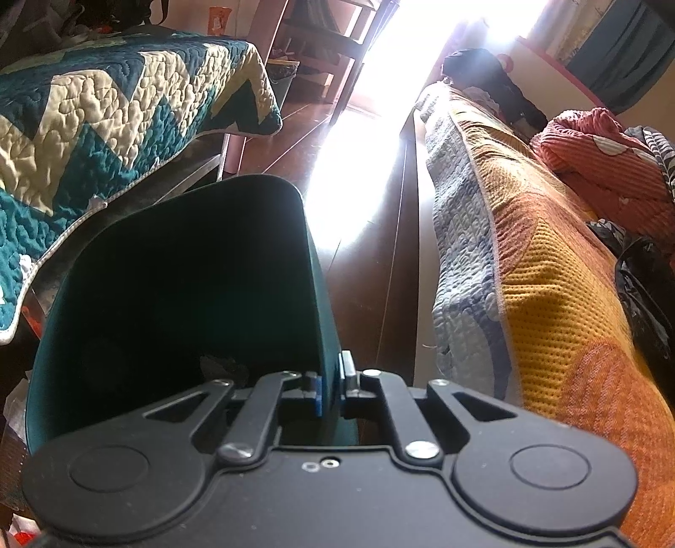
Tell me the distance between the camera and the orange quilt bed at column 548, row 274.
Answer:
19.8 centimetres
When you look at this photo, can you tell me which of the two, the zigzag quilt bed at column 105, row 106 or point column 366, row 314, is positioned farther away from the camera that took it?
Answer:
Point column 366, row 314
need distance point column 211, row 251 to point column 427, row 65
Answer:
163.9 centimetres
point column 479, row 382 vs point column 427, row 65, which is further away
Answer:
Point column 427, row 65
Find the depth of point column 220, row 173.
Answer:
68.6 centimetres
